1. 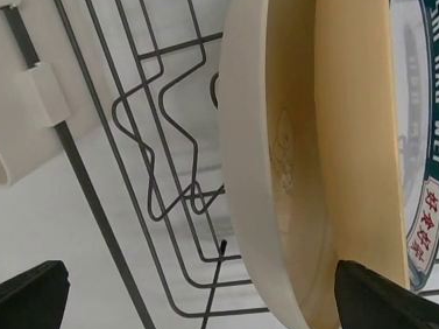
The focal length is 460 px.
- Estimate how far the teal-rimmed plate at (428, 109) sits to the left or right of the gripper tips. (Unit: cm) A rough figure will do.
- 14 cm right
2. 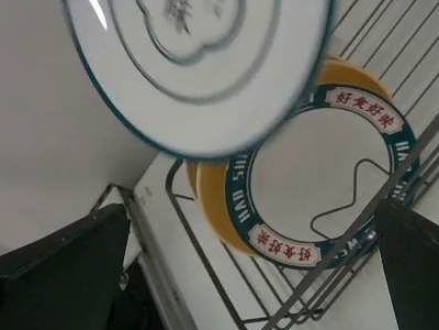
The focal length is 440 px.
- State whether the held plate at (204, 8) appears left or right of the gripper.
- left
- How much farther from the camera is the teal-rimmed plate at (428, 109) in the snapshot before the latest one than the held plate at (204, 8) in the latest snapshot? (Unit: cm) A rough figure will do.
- 9 cm
